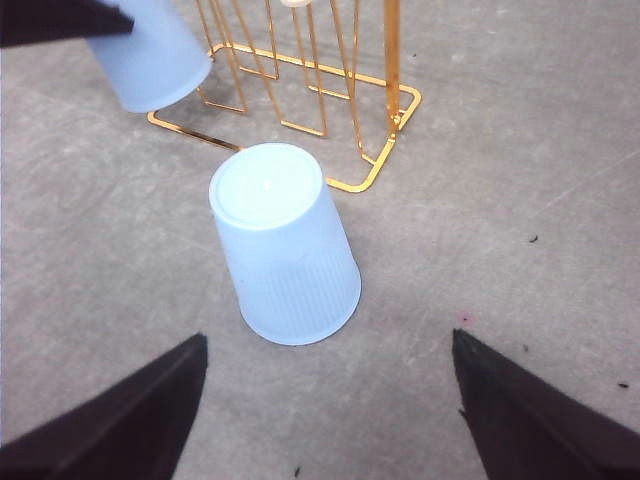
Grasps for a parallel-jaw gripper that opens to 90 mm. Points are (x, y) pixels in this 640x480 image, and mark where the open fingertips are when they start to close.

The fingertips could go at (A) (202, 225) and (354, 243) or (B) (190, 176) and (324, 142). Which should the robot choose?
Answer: A

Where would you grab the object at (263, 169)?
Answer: [[206, 258], [355, 210]]

